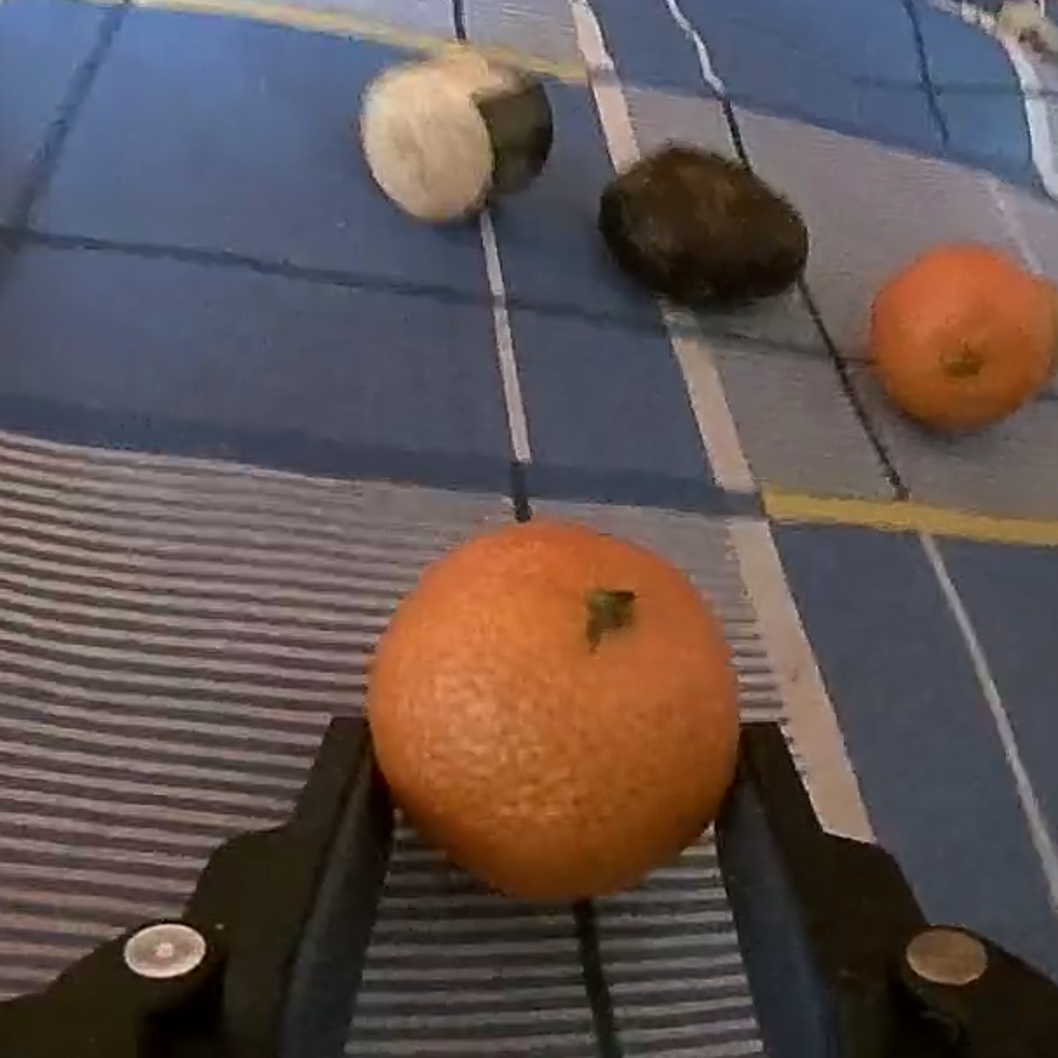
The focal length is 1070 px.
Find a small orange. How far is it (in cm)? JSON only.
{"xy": [553, 710], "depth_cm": 9.9}
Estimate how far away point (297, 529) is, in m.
0.16
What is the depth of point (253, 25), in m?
0.26
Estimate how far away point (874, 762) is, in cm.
15.6
